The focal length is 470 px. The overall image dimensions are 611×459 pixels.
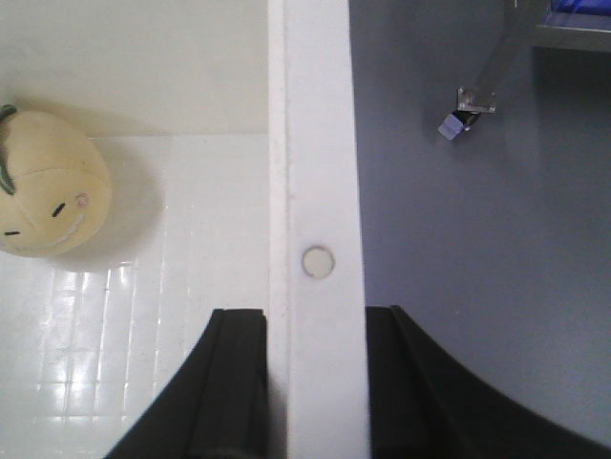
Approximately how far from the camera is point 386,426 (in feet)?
0.258

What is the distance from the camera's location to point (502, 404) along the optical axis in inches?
2.93

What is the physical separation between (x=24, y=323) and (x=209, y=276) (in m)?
0.122

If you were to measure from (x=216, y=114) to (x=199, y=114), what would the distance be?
1.4cm

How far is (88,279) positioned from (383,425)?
0.949ft

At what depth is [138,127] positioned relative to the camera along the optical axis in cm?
35.0

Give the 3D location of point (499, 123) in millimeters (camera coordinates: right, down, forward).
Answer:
(514, -238, 1256)

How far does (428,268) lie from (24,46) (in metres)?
0.921

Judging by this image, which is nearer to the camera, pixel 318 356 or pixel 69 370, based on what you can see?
pixel 318 356

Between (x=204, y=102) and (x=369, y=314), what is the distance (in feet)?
0.732

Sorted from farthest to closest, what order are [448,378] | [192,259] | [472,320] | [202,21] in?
1. [472,320]
2. [192,259]
3. [202,21]
4. [448,378]

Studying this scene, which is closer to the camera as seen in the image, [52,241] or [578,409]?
[52,241]

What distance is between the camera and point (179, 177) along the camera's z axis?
351 mm

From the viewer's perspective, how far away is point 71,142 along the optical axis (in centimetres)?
28.8

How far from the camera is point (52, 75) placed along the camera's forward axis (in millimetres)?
267

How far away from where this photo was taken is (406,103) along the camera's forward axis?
1199 millimetres

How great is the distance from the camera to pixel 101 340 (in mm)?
296

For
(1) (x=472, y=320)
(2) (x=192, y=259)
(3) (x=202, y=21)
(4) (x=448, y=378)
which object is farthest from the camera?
(1) (x=472, y=320)

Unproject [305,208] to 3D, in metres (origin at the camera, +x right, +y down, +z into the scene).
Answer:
(0.000, -0.001, 0.094)

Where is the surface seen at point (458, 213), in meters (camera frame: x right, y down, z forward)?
(0.349, 0.000, 1.075)

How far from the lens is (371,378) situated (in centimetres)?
8.8

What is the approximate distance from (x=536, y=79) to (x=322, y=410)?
144.5cm

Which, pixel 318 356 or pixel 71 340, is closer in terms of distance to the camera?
pixel 318 356
